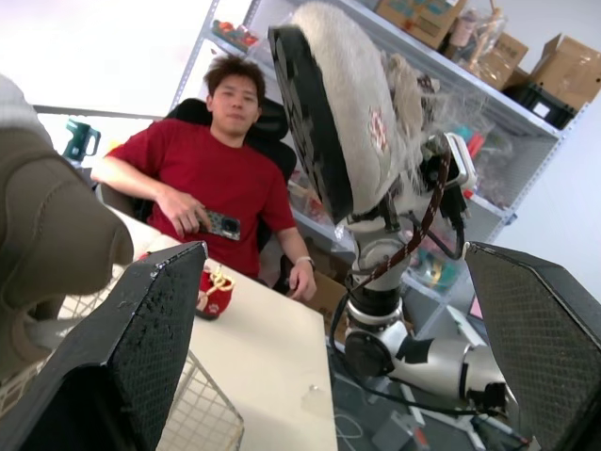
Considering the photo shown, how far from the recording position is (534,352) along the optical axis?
0.073 m

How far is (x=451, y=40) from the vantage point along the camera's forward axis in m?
1.421

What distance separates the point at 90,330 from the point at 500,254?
8.6 cm

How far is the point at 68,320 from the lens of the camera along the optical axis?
0.198 meters

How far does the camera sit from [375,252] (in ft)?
1.245

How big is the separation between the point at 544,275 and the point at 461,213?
287 millimetres

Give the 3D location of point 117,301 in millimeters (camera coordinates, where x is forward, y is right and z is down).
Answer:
(66, -32, 13)

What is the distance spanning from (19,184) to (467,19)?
5.421ft

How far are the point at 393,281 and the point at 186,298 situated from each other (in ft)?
1.118

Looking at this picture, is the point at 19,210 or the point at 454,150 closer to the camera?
the point at 19,210

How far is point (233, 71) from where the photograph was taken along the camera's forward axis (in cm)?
115.7

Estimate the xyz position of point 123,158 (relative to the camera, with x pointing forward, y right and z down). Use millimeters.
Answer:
(1104, -526, -199)

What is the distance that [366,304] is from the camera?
1.390 ft

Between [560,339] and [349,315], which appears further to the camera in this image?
[349,315]

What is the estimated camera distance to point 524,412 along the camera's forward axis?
8.0cm

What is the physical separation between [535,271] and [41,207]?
166 mm

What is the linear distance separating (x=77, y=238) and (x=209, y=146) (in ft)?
3.510

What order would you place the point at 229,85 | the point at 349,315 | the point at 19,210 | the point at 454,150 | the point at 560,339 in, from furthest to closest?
the point at 229,85 → the point at 349,315 → the point at 454,150 → the point at 19,210 → the point at 560,339

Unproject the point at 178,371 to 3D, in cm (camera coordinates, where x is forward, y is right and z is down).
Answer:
(8.1, -2.7, 3.2)

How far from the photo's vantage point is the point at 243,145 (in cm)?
124.8

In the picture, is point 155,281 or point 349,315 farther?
point 349,315

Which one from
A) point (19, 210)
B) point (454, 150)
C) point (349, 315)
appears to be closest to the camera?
point (19, 210)

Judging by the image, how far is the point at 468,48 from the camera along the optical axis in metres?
1.439
